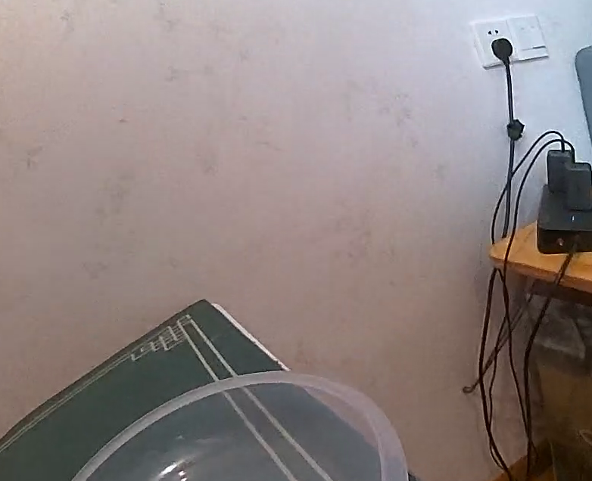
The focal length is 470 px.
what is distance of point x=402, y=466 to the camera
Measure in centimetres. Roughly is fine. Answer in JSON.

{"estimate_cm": 16}

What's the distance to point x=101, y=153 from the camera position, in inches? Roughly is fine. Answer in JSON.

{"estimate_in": 21}

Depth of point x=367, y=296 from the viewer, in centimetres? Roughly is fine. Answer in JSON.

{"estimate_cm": 67}

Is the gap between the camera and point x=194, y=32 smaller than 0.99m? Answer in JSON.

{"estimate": true}

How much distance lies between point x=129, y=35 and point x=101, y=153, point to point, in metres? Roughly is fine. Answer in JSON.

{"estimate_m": 0.15}

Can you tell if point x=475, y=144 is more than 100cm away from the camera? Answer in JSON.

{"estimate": false}

